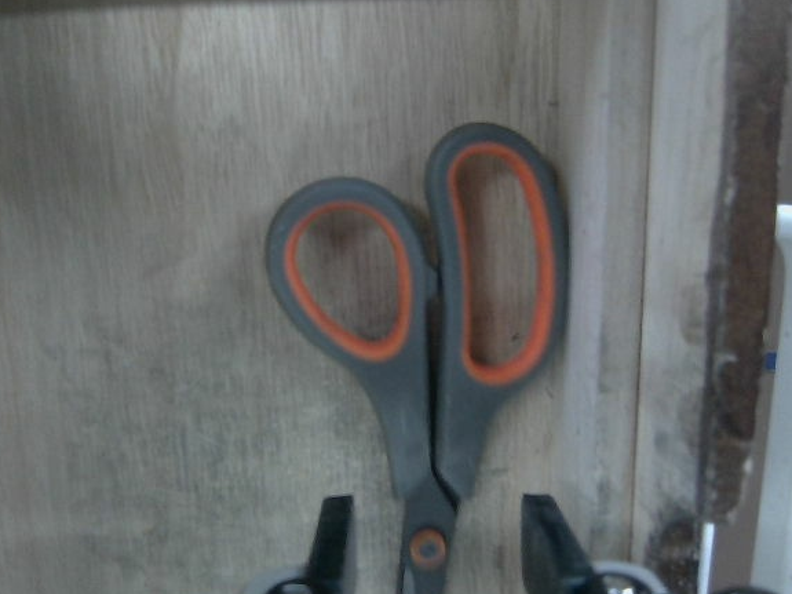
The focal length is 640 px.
To aim straight at the scissors @ (434, 438), how far up or down in the end effector's frame should the gripper travel, in centimetres?
=> Around 1.6 centimeters up, I think.
What's the straight-line gap from fingertip to the handle @ (474, 387), in centimetres?
=> Approximately 4.2 centimeters.
please estimate depth for the scissors @ (434, 438)
Answer in centimetres.
=> The scissors @ (434, 438) sit about 18.5 centimeters away.
